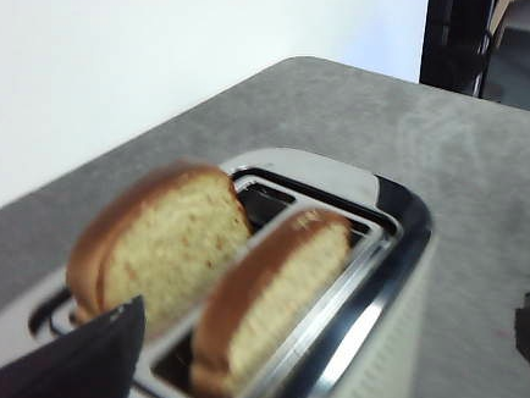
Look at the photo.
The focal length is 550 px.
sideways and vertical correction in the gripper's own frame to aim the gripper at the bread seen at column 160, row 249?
Left by 8.8 cm and down by 5.0 cm
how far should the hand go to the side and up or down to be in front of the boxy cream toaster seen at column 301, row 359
Left by 1.5 cm and down by 8.2 cm
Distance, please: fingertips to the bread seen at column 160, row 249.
Approx. 17.5 cm
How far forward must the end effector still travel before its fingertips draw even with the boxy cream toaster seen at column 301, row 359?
Approx. 9.3 cm
